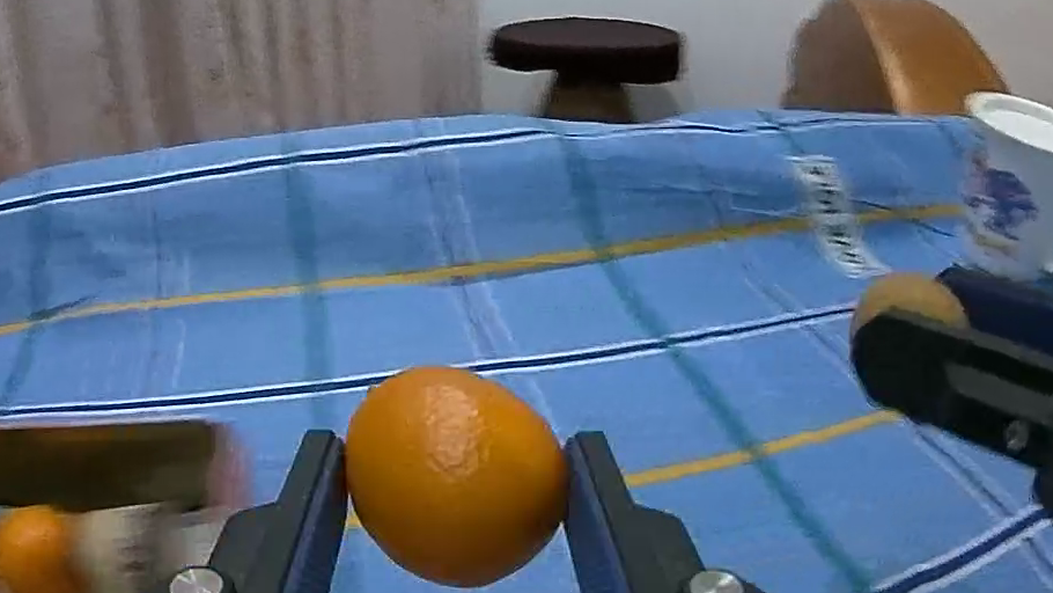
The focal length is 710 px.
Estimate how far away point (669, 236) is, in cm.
38.3
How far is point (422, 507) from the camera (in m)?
0.106
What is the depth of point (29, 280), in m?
0.356
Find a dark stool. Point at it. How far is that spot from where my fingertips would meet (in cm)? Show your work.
Where the fingertips would meet: at (446, 454), depth ≈ 13.1 cm
Dark stool: at (591, 58), depth ≈ 197.7 cm
Ahead = object depth − fingertip depth = 197.7 − 13.1 = 184.6 cm
Right of the fingertips ≈ 42.0 cm
Down from the fingertips ≈ -64.5 cm
Distance = √(ahead² + right² + down²) = √(184.6² + 42.0² + (-64.5)²) = 200.0 cm
